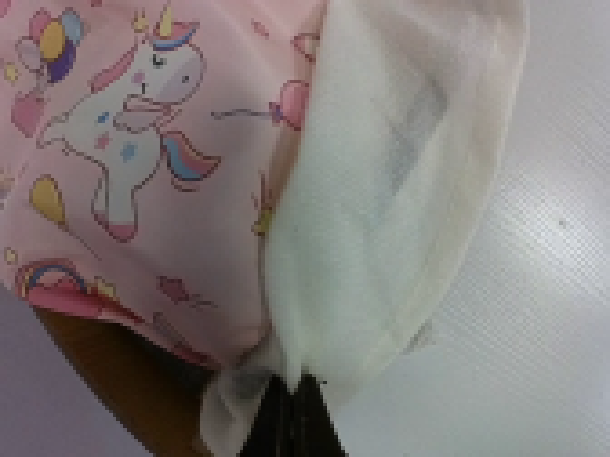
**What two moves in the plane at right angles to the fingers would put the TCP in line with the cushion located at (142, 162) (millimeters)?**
57 millimetres left, then 61 millimetres up

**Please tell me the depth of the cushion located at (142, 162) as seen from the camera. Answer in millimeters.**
111 millimetres

